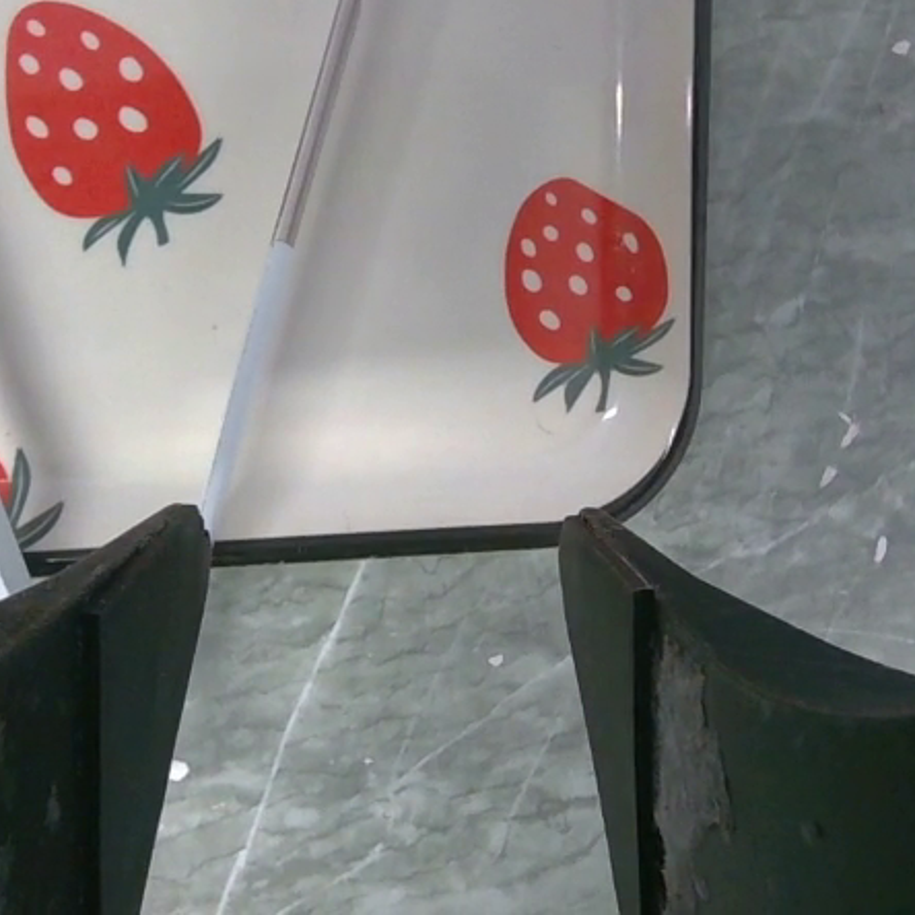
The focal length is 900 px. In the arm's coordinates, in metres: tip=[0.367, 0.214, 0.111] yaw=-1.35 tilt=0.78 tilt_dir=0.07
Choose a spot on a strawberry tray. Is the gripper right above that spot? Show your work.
Strawberry tray: at (433, 132)
Going straight down, the gripper lands at: (344, 445)
Offset right in the picture ≈ 0.025 m
Offset up in the picture ≈ 0.085 m
Picture right, in the arm's axes = (cos(yaw), sin(yaw)) = (cos(-1.35), sin(-1.35)) = (0.219, -0.976)
Picture up, in the arm's axes = (-sin(yaw), cos(yaw)) = (0.976, 0.219)
Move = offset right × picture right + offset up × picture up = 0.025 × (0.219, -0.976) + 0.085 × (0.976, 0.219) = (0.088, -0.006) m
Goal = tip + move = (0.367, 0.214) + (0.088, -0.006) = (0.455, 0.208) m
Length of the move = √(0.088² + (-0.006)²) = 0.088 m
Lined up (within 0.02 m)? 0.088 ≥ 0.02, so no
